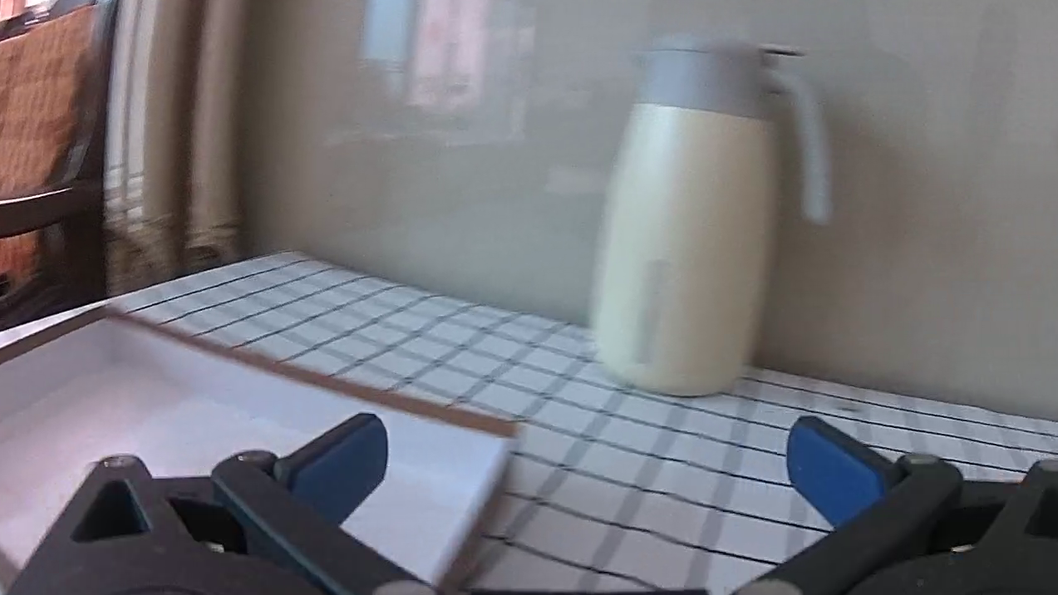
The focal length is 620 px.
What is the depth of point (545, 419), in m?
0.417
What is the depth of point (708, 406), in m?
0.465
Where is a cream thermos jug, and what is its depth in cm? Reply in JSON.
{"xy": [689, 213], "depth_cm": 44.0}
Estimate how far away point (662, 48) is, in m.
0.446
